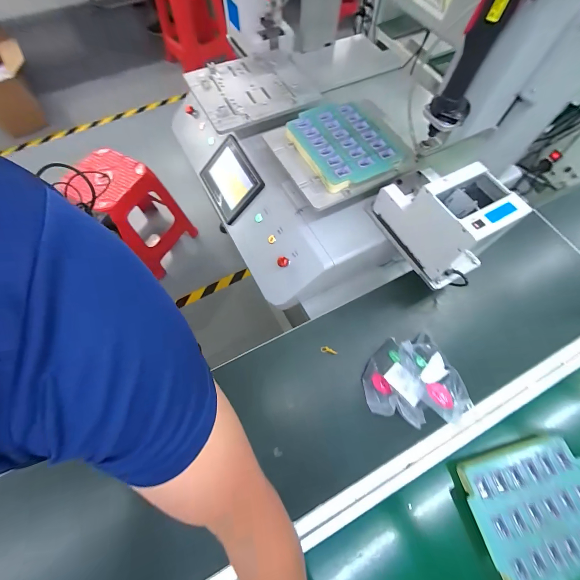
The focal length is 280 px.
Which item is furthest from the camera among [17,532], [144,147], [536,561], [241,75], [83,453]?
[144,147]

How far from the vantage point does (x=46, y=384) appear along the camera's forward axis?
11.4cm

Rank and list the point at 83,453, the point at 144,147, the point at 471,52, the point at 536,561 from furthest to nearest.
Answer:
the point at 144,147
the point at 536,561
the point at 471,52
the point at 83,453

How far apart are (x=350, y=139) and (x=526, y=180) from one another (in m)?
0.605

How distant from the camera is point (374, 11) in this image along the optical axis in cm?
107.5

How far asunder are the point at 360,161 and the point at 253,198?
0.874ft

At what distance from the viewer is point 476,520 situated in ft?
1.586

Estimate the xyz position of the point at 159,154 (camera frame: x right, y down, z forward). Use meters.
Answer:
(-1.141, -1.185, 2.476)

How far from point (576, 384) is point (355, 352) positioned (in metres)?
1.253

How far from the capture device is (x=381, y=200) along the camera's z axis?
58.7 centimetres

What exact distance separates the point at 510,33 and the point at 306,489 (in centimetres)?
74.0

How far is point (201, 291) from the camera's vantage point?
1425mm

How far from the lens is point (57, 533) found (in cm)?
55.8

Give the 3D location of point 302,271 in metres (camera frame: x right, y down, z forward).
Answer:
(0.028, -0.040, 0.622)

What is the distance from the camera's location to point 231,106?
0.696 metres

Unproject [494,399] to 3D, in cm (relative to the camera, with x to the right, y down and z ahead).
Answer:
(40.2, 21.5, 55.4)

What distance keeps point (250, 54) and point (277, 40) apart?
99 mm

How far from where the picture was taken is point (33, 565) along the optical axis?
0.514 m

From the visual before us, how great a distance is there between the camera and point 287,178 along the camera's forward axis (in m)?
0.672

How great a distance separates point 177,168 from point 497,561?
2.936 m

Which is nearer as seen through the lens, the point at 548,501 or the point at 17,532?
the point at 548,501

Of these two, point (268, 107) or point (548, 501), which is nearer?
point (548, 501)

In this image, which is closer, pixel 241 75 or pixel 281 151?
pixel 281 151
